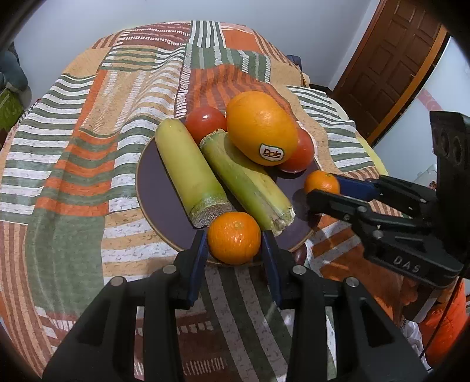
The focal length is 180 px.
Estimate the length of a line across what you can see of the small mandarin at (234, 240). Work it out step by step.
Physical size ≈ 3.5 cm
Endpoints: (234, 211), (234, 264)
Apparent size = 264 - 211 = 53 px
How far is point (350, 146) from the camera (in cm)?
27.7
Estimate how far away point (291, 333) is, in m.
0.104
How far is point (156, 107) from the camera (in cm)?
20.2
